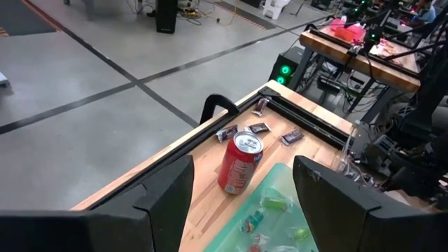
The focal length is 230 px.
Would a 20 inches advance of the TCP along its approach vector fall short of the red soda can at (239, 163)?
no

